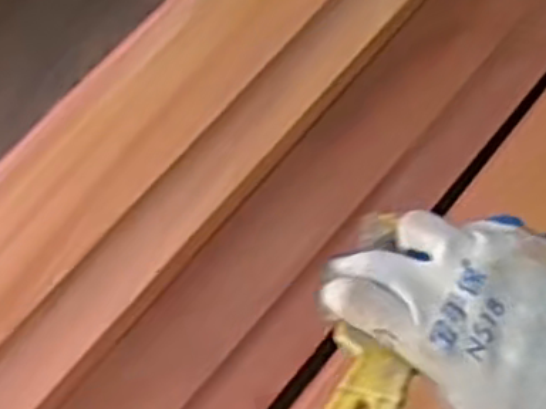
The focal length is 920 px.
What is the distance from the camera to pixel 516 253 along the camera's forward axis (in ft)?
1.363

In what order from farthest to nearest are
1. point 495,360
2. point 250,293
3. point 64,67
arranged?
point 64,67 > point 250,293 > point 495,360

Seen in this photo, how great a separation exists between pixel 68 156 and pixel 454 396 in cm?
28.9

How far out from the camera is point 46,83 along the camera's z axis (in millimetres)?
820

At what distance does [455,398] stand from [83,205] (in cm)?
26.8

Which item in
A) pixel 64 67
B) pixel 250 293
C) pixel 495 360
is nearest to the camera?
pixel 495 360

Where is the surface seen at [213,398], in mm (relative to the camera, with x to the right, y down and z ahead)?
(-41, 132, 625)

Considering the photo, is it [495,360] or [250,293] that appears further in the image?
[250,293]

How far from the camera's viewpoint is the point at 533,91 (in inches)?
28.56

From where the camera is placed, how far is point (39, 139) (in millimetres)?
578

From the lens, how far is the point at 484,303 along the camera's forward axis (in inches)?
16.00

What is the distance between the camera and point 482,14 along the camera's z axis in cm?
70.9

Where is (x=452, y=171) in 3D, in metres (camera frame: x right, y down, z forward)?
(0.128, -0.025, 0.680)

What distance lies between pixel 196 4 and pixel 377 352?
30.5 centimetres

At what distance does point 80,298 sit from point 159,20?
7.81 inches

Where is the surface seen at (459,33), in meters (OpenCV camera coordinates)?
(0.137, -0.127, 0.696)

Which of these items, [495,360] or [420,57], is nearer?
[495,360]

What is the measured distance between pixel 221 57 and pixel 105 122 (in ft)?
0.301

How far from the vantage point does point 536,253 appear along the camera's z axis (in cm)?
41.7

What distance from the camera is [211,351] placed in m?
0.630

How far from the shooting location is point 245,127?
62.4 centimetres

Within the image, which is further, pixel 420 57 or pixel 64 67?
pixel 64 67

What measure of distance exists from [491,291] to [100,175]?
0.894 feet
